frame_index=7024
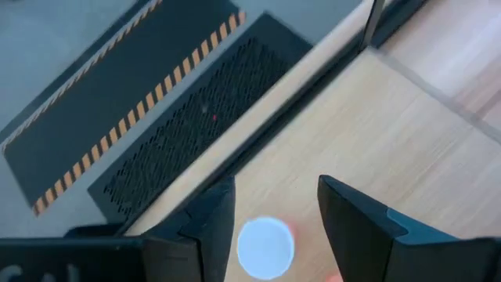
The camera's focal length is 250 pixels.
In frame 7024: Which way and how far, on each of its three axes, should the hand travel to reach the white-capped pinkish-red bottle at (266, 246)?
0.4 cm left; 2.8 cm down; 0.4 cm back.
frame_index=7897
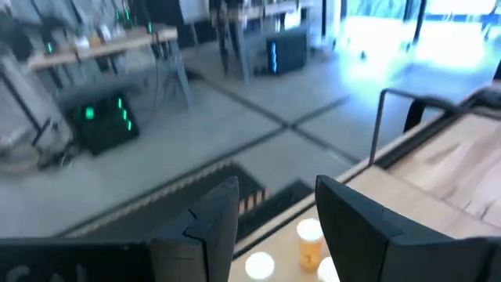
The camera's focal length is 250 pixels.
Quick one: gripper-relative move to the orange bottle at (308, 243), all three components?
4.9 cm right; 13.6 cm down; 12.0 cm forward.
